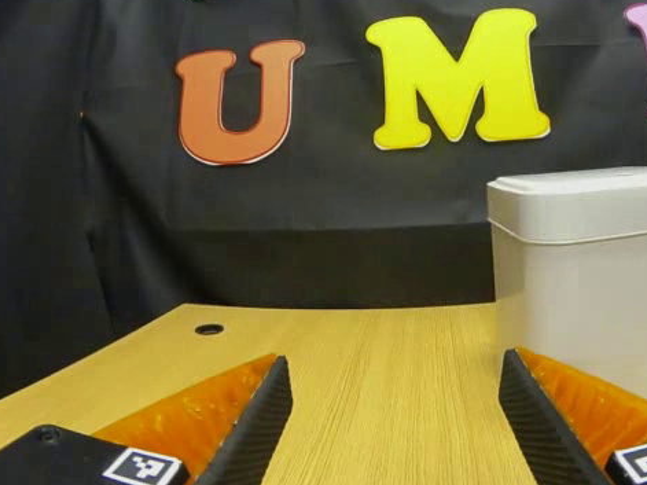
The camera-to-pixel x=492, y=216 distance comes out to 42.8 centimeters.
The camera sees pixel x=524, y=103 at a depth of 74.0 centimeters.
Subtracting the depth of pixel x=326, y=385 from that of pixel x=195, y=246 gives 38.3 centimeters.
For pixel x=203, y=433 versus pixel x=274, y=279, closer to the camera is pixel x=203, y=433.
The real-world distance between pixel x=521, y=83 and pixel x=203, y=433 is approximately 85.5 centimeters.
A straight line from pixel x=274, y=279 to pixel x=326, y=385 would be 37.5 centimeters long.
